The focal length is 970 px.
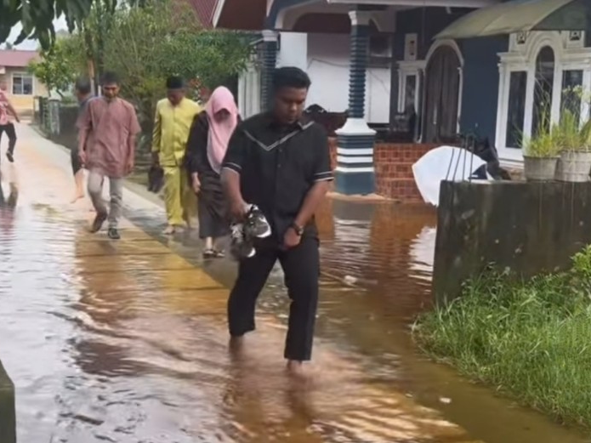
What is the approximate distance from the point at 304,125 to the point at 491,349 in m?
1.66

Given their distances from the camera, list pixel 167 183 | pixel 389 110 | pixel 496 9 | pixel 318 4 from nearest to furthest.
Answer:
pixel 167 183 < pixel 496 9 < pixel 318 4 < pixel 389 110

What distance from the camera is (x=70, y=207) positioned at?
1190cm

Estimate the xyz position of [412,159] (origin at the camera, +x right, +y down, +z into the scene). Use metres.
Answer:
(1.75, -0.93, 14.47)

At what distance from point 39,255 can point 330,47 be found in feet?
40.7

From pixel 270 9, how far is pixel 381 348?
12.6 metres

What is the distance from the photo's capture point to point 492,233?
630 centimetres

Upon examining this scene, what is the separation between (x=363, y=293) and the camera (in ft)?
24.4

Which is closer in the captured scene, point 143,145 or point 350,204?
point 350,204

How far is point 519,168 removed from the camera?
43.0 feet

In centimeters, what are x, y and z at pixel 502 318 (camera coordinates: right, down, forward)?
(124, 58, 580)

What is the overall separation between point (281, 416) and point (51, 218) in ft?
22.6

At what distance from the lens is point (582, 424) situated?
464cm

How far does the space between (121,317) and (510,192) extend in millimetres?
2708

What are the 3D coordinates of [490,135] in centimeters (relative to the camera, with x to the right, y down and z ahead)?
(289, -127, 1436)

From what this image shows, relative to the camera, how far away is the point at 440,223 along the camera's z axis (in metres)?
6.29

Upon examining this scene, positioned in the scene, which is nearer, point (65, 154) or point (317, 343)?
point (317, 343)

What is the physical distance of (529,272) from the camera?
253 inches

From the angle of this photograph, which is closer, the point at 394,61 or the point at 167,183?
the point at 167,183

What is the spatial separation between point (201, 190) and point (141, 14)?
1208 centimetres

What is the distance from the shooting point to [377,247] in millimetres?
9678

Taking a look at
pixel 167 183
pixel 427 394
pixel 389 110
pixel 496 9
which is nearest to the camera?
pixel 427 394

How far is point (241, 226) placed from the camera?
5212 mm
